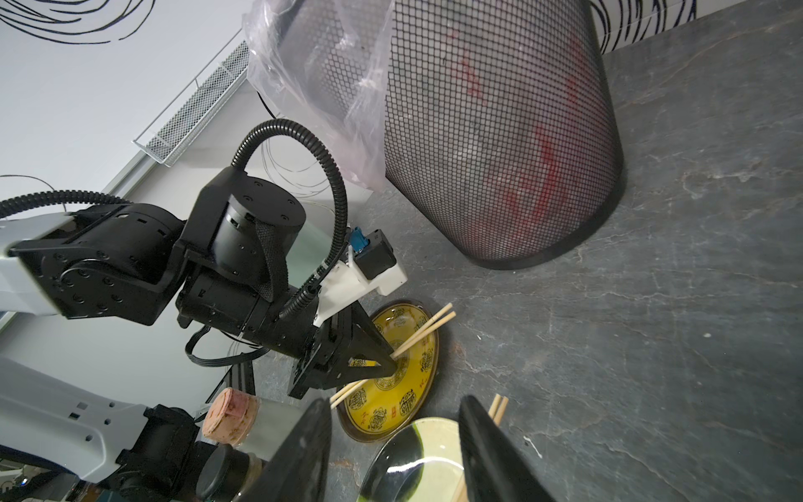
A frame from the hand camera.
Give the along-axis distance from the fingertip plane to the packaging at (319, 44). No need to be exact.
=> The packaging at (319, 44): 0.12 m.
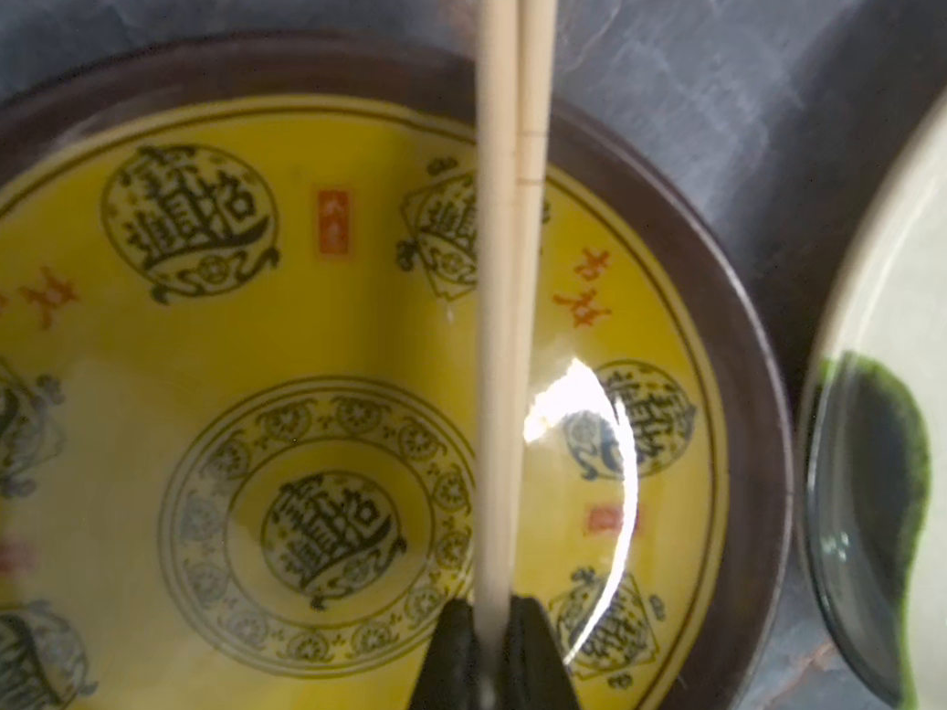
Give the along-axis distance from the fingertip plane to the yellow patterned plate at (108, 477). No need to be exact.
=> The yellow patterned plate at (108, 477): 0.01 m.
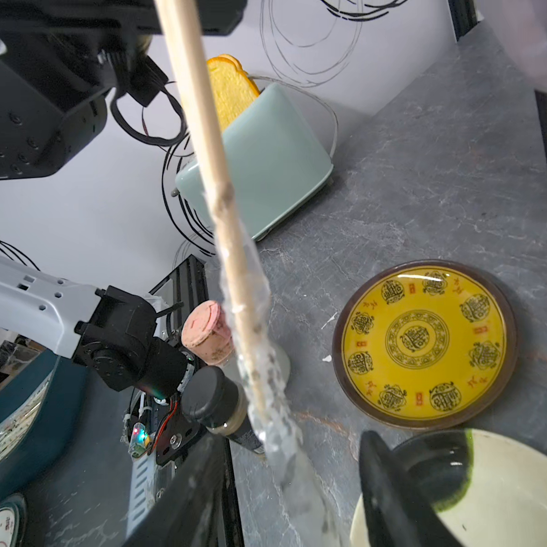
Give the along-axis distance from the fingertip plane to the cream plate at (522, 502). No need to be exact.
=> The cream plate at (522, 502): 0.04 m.
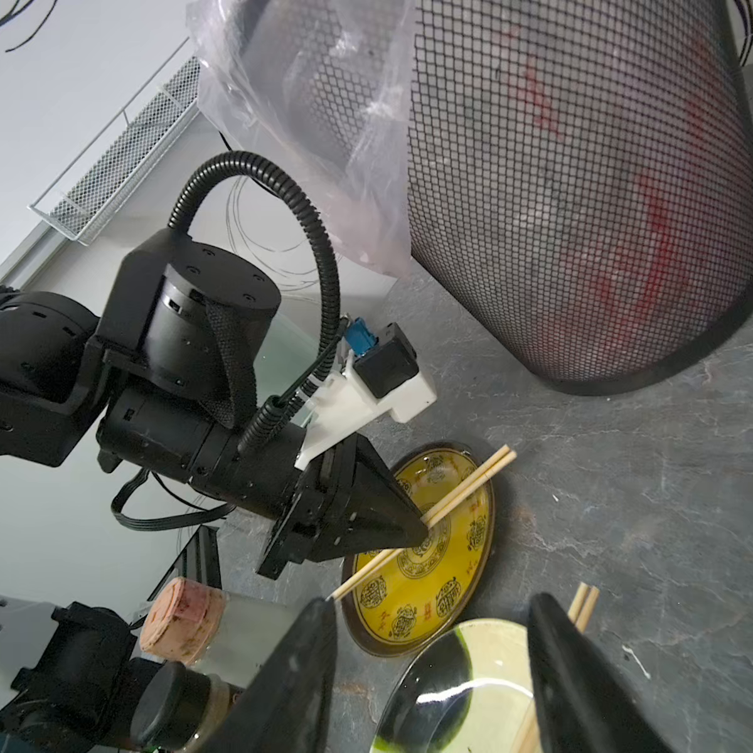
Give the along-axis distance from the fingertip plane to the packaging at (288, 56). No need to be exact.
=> The packaging at (288, 56): 0.12 m.
